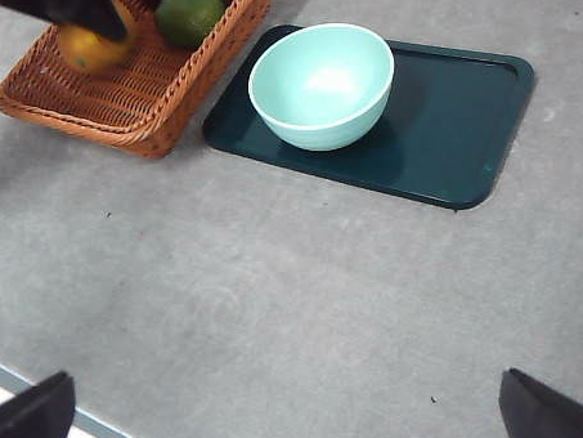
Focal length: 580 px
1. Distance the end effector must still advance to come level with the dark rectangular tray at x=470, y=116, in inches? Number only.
15.4
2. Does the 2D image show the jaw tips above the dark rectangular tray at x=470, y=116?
no
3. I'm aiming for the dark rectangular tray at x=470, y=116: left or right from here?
right
